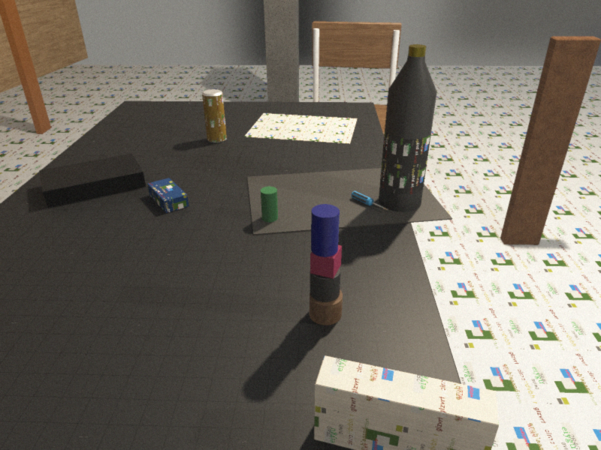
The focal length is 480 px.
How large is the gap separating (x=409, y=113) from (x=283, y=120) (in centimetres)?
65.8

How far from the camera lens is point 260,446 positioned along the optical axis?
1.711 ft

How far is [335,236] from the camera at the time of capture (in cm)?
62.4

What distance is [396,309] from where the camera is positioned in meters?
0.71

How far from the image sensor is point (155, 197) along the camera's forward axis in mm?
996

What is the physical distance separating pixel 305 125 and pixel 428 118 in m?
0.59

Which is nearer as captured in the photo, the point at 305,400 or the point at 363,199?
the point at 305,400

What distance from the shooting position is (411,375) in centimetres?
49.0

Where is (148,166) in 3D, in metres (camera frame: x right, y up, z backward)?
(-0.372, 0.142, -1.164)

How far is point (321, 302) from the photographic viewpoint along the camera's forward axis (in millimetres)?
671

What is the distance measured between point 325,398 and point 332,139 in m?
0.92

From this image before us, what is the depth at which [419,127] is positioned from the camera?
87.0 cm

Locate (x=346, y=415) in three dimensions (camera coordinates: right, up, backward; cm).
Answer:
(4.8, -19.8, -49.2)

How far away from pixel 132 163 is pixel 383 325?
703 mm

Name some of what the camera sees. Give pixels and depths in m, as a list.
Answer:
- cylinder [269, 204]: 0.908 m
- can [214, 115]: 1.252 m
- box [400, 410]: 0.466 m
- screwdriver [364, 199]: 0.980 m

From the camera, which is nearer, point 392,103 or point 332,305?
point 332,305

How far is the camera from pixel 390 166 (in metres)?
0.92

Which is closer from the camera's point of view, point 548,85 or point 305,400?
point 305,400
